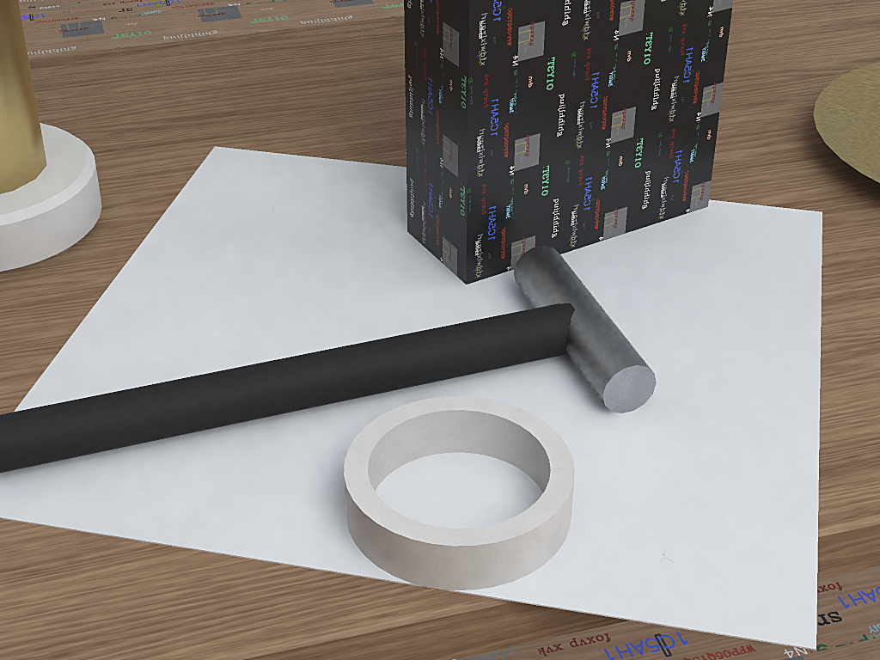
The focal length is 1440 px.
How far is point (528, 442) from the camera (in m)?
0.622
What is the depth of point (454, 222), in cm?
74.7
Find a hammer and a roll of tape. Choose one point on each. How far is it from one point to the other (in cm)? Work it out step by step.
Hammer: at (349, 374), depth: about 65.9 cm
Roll of tape: at (459, 548), depth: about 56.2 cm
Gap in the image plane: about 8.1 cm
Depth gap = 65.9 - 56.2 = 9.7 cm
Distance = sqrt(gap in the image plane^2 + depth gap^2) = sqrt(8.1^2 + 9.7^2) = 12.6 cm
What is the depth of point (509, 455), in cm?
63.6
